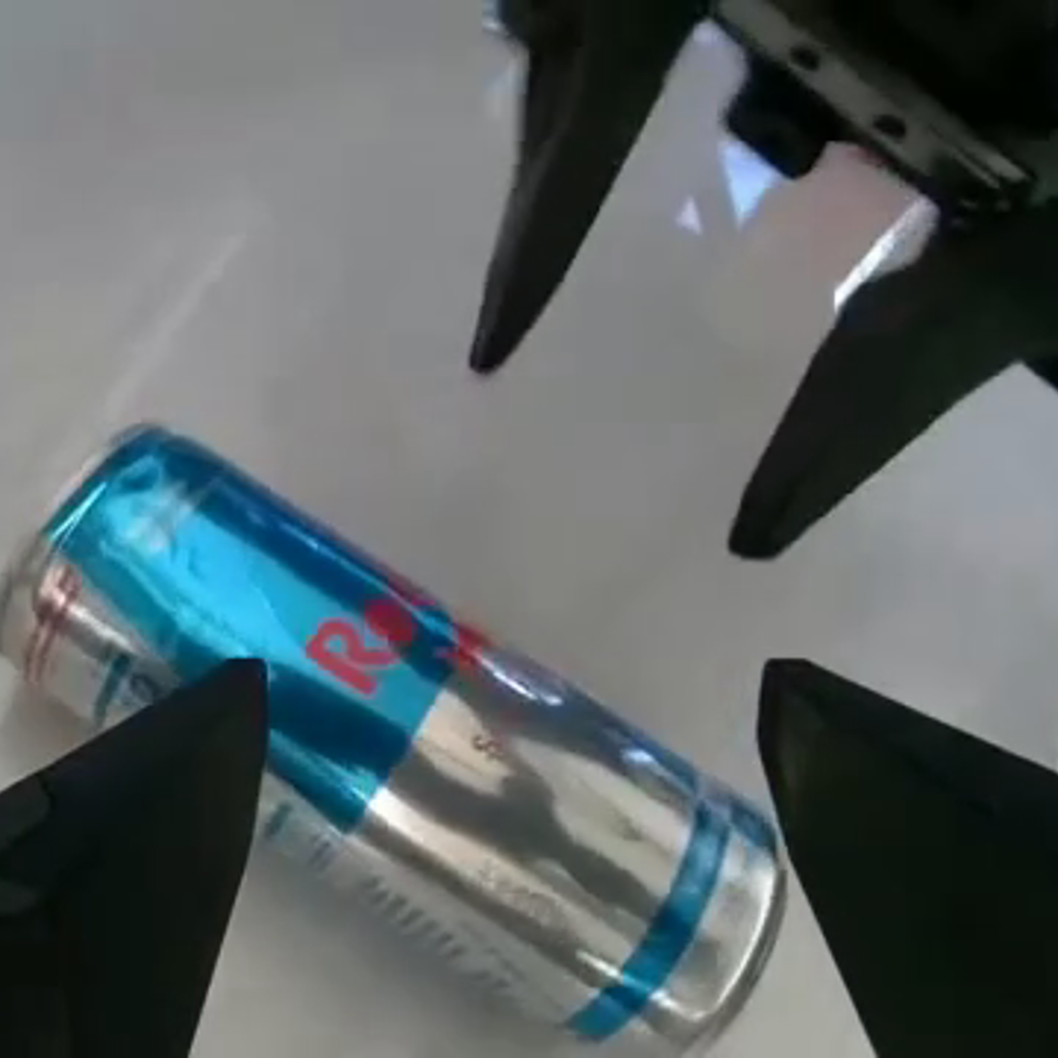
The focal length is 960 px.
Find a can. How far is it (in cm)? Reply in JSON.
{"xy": [477, 803], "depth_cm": 15.2}
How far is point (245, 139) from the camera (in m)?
0.32
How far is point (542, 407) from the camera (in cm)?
29.0
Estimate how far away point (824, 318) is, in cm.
36.7
